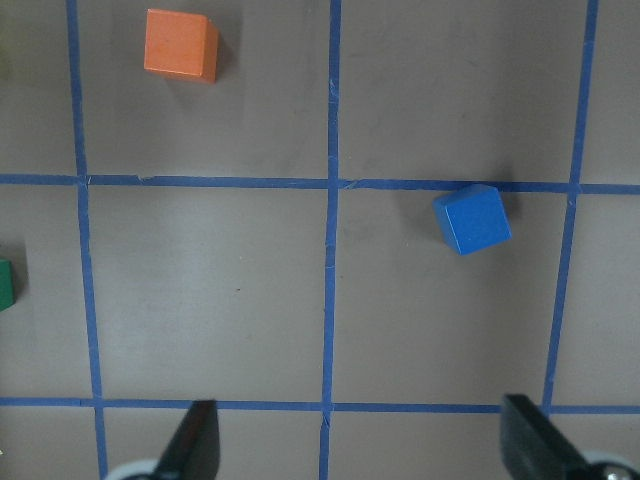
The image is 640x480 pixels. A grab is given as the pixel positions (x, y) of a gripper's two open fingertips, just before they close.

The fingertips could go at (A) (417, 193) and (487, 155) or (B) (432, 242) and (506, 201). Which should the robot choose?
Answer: B

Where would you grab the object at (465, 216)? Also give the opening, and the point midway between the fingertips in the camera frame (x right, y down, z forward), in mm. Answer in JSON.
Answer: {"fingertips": [[428, 231], [509, 211]], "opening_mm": 78, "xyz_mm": [139, -18, 442]}

